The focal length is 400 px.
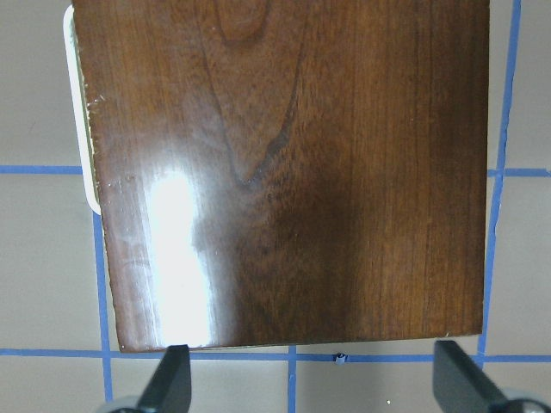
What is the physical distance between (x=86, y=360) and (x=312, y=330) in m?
0.41

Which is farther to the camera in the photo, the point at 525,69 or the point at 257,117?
the point at 525,69

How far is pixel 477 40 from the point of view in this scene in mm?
247

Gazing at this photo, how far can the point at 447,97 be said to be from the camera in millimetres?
252

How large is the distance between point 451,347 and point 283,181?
15.2cm

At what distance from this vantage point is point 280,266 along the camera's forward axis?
0.27 metres

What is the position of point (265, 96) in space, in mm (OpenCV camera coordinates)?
(-11, -69, 252)

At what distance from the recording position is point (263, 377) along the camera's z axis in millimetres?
544

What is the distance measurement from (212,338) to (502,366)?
1.502 ft

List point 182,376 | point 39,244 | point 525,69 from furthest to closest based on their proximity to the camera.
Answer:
1. point 39,244
2. point 525,69
3. point 182,376

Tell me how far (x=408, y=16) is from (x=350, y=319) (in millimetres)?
198

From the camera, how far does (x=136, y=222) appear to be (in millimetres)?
264

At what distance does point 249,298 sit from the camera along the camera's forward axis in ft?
0.89

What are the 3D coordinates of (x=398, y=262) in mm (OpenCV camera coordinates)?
(77, 38, 268)

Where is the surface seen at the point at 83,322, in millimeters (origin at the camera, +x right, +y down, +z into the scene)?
(-261, 152, 528)

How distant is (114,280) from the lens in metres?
0.27

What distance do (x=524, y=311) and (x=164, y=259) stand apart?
0.49 metres

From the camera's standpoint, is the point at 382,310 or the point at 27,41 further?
the point at 27,41

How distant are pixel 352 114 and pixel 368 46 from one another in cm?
4.2

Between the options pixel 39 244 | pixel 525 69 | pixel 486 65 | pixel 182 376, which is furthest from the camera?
pixel 39 244

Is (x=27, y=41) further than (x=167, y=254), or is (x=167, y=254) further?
(x=27, y=41)

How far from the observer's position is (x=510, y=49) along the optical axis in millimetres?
451

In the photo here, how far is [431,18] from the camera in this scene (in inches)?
9.67
